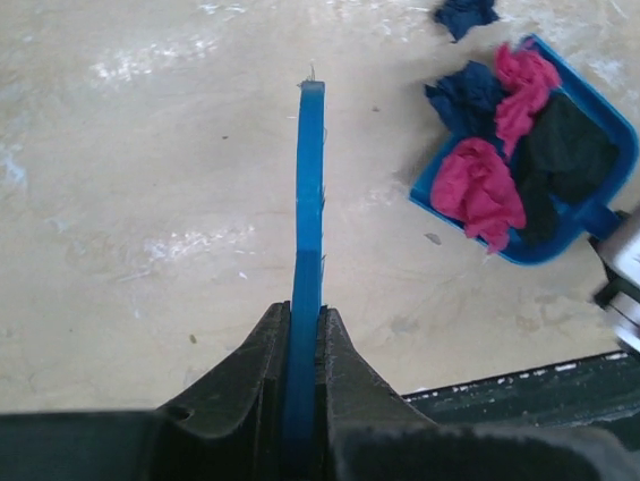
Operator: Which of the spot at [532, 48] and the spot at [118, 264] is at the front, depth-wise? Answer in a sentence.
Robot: Between the spot at [532, 48] and the spot at [118, 264], the one closer to the camera is the spot at [532, 48].
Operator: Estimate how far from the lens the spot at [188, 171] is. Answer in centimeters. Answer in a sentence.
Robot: The depth of the spot at [188, 171] is 34.2 centimetres.
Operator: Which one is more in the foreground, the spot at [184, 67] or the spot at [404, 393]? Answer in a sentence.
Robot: Checking the spot at [184, 67] against the spot at [404, 393], the one with less depth is the spot at [184, 67].
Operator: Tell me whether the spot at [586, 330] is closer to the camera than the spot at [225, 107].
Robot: No.
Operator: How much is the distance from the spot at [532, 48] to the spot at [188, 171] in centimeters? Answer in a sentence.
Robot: Taking depth into account, the spot at [532, 48] and the spot at [188, 171] are 24.2 centimetres apart.
